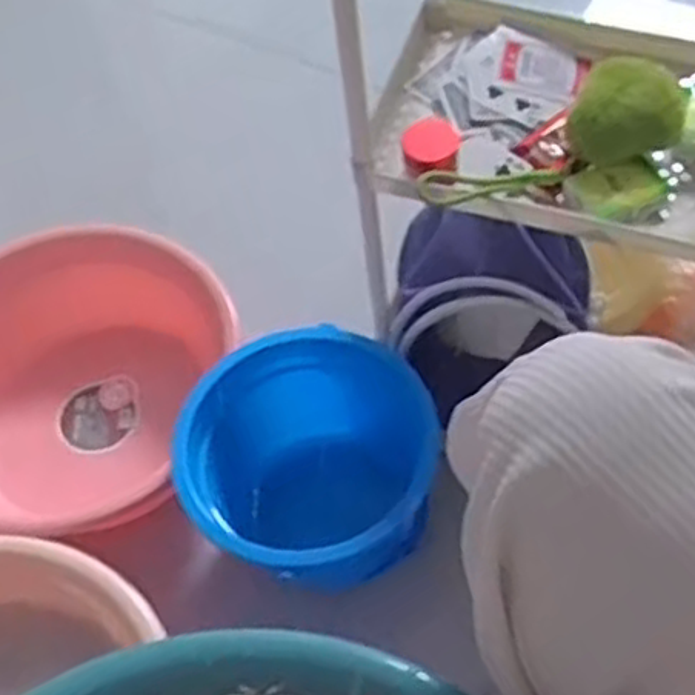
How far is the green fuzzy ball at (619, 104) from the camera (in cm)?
71.2
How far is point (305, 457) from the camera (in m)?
0.759
